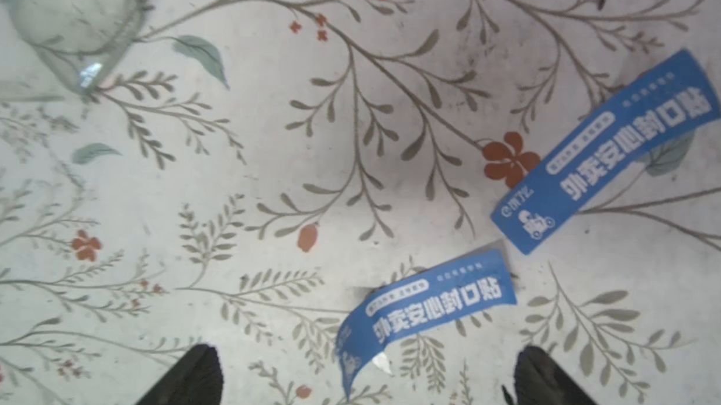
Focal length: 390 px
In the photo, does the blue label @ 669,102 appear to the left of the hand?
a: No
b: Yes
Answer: a
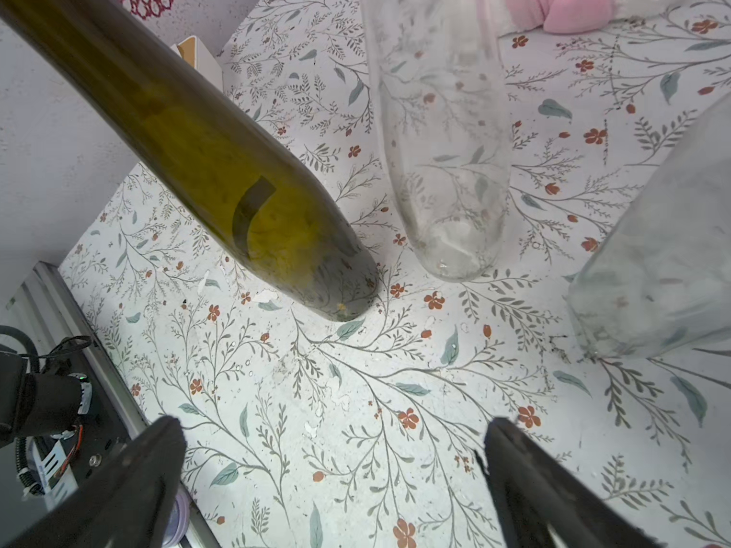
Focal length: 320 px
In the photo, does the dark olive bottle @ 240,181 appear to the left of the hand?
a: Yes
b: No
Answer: a
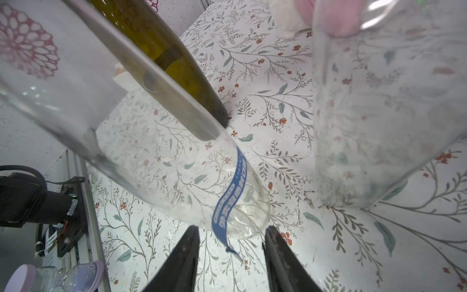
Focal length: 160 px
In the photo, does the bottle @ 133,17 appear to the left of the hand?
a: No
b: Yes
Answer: b
